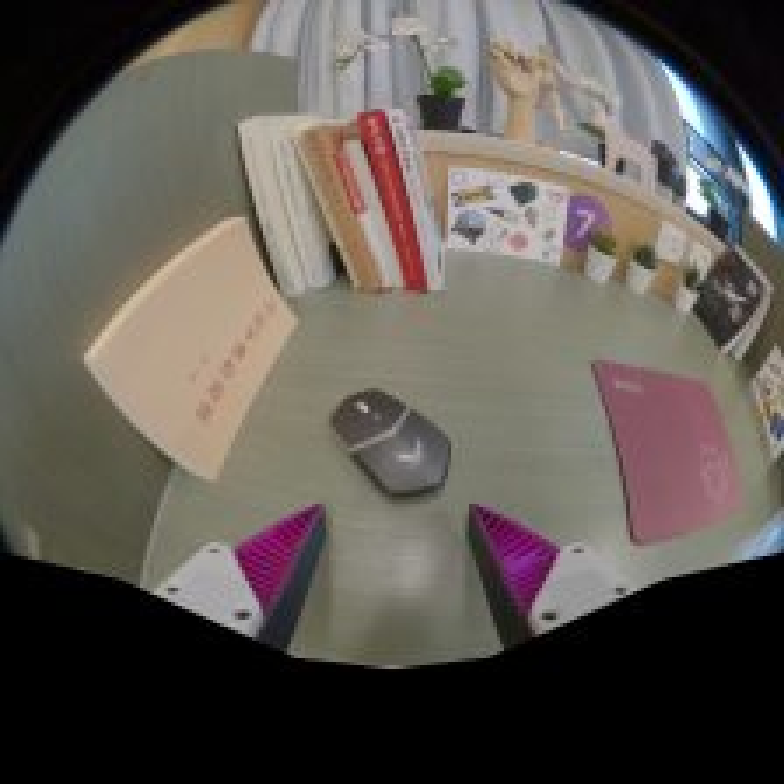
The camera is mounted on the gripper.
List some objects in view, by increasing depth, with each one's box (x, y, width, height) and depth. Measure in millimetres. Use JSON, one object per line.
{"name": "black computer mouse", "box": [329, 388, 123, 106], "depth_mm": 217}
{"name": "red book", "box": [357, 108, 70, 182], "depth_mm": 235}
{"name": "brown book", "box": [298, 122, 84, 168], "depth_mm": 243}
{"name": "white book", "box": [343, 140, 63, 147], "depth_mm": 256}
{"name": "white book", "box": [385, 108, 59, 182], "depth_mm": 258}
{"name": "white book", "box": [238, 116, 66, 182], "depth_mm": 291}
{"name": "white book", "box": [262, 116, 74, 171], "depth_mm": 342}
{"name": "purple round sticker", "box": [564, 196, 48, 56], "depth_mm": 389}
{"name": "small potted plant", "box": [584, 231, 32, 53], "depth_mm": 397}
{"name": "white sticker sheet", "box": [448, 164, 122, 102], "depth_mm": 427}

